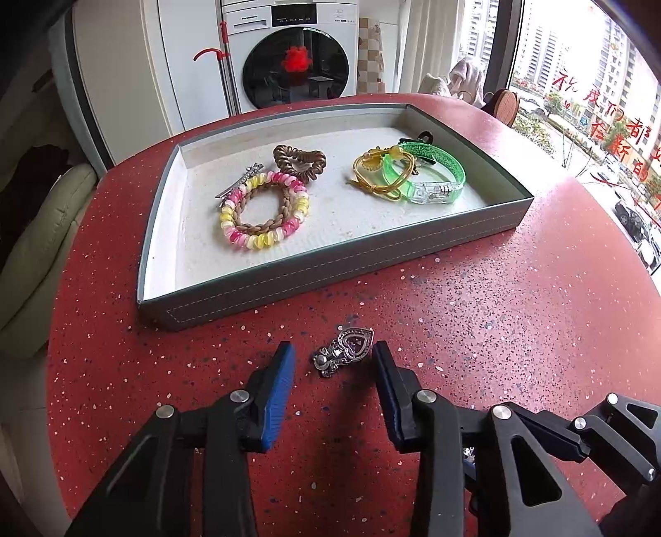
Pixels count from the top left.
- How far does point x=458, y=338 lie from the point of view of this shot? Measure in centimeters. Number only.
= 13.2
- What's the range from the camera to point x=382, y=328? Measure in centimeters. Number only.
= 13.6
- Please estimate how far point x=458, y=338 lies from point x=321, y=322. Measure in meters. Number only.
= 0.080
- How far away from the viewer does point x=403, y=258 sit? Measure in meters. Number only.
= 0.156
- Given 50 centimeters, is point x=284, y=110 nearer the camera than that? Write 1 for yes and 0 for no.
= 1
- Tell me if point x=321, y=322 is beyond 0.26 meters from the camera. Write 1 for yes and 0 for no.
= 0
